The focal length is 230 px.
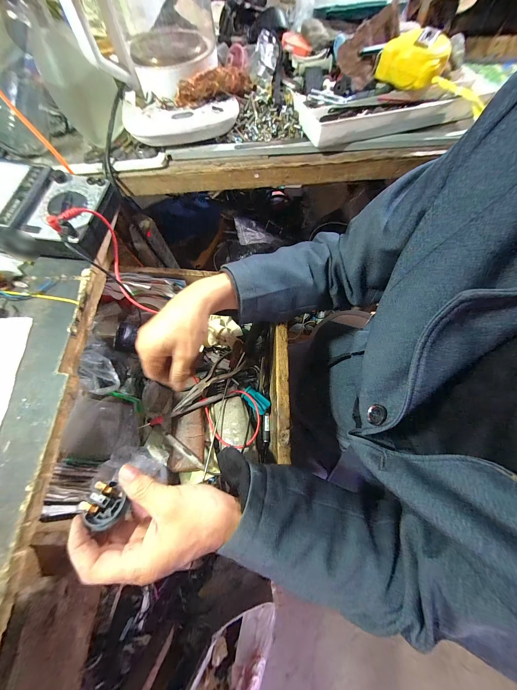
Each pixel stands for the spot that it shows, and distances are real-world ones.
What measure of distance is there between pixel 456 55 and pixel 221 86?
0.364 metres

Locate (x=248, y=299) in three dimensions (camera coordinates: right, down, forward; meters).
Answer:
(-0.013, -0.061, 0.309)

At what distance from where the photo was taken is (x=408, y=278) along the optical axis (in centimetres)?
21.8

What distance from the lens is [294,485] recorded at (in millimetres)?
278

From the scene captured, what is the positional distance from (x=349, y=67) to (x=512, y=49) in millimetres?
2341

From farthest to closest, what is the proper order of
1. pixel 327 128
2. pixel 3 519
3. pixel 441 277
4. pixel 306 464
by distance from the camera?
1. pixel 306 464
2. pixel 327 128
3. pixel 3 519
4. pixel 441 277

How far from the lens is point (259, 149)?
0.348 meters

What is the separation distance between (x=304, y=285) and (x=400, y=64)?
32.4cm

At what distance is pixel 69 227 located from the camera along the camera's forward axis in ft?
0.866

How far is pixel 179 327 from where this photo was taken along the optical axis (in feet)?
0.898

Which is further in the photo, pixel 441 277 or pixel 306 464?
pixel 306 464

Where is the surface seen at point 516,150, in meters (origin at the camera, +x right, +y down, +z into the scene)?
(0.165, -0.124, 0.149)

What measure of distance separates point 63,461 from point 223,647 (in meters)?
0.838

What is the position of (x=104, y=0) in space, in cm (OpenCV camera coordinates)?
(-18.2, -40.6, 27.5)

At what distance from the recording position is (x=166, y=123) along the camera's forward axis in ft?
1.084

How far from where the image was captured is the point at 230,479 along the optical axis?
31.7cm

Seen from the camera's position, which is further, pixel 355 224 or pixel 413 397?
pixel 355 224

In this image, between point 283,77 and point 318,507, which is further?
point 283,77

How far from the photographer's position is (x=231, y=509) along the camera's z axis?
23.2 centimetres

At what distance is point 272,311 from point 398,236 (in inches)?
6.80

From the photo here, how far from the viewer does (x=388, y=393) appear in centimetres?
23.0

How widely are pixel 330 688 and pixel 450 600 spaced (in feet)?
3.623

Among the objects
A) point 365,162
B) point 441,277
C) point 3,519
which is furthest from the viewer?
point 365,162
